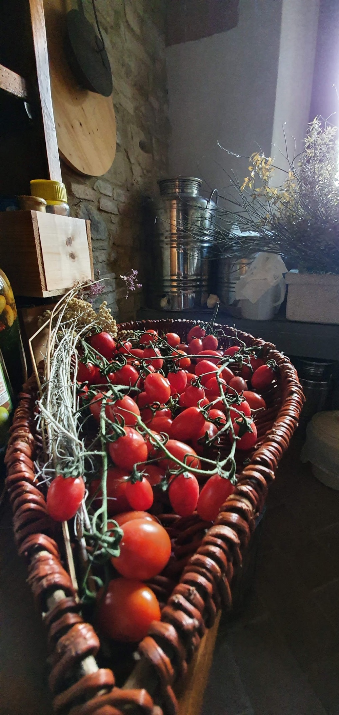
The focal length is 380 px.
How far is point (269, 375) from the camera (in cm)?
55.7
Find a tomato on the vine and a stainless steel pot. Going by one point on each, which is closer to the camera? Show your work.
Tomato on the vine: at (126, 610), depth ≈ 25.2 cm
Stainless steel pot: at (181, 245), depth ≈ 117.1 cm
Comparison: 25.2 < 117.1
Closer to the camera: tomato on the vine
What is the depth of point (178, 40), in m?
1.389
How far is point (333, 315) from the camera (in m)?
0.988
